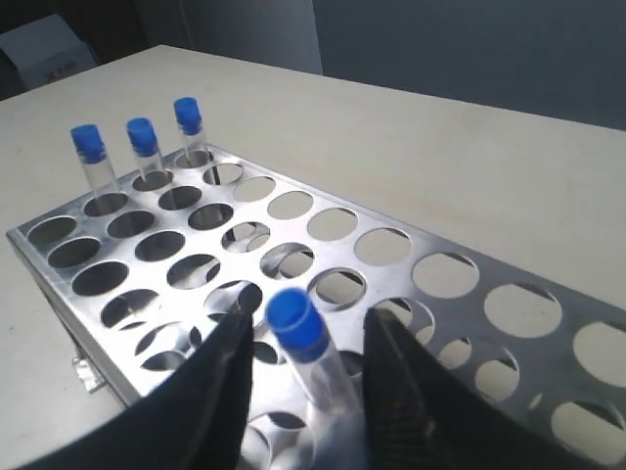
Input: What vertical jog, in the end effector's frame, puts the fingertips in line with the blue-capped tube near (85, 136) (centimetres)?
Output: up by 2.8
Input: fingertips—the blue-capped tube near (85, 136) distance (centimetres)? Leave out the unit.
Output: 15.9
